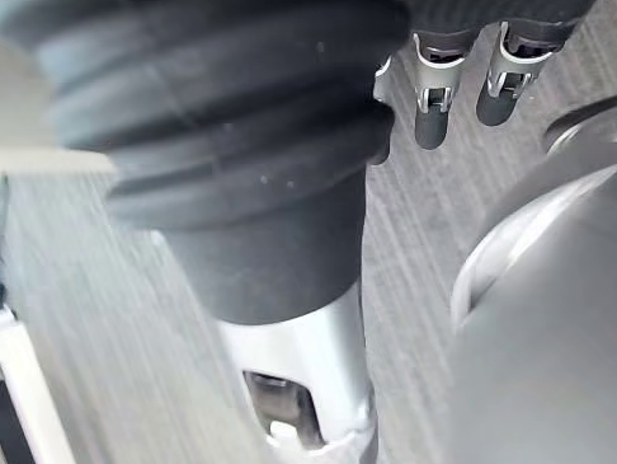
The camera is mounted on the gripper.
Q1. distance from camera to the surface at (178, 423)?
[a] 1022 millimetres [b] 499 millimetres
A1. [a] 1022 millimetres

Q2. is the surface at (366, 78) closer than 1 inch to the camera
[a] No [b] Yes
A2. [a] No

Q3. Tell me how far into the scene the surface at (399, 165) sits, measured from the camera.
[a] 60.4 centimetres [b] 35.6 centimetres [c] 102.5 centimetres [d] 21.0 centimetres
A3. [a] 60.4 centimetres

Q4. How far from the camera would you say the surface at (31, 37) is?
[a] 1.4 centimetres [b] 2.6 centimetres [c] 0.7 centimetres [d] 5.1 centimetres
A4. [d] 5.1 centimetres

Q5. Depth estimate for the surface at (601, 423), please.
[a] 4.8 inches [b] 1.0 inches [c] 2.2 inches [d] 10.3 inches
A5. [a] 4.8 inches

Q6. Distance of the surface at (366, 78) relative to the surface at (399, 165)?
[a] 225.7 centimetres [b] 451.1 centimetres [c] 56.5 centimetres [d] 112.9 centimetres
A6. [c] 56.5 centimetres

